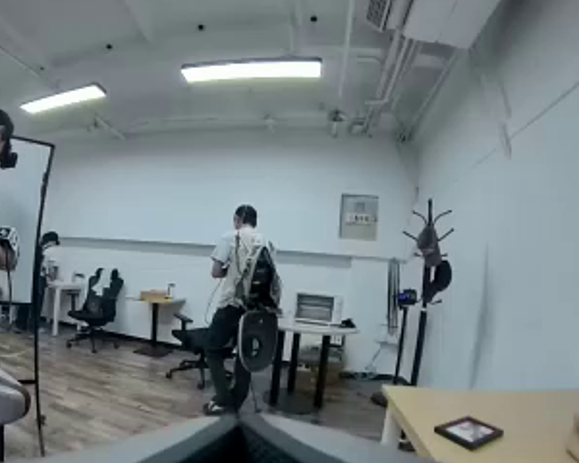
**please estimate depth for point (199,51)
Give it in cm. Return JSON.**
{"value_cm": 270.8}

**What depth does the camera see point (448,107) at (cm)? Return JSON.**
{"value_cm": 272.1}

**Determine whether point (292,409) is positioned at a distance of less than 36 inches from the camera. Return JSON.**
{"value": false}

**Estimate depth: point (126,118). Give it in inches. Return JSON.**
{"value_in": 142.0}

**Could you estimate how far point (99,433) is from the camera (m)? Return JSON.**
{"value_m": 1.285}

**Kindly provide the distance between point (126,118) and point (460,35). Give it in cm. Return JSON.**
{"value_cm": 388.7}

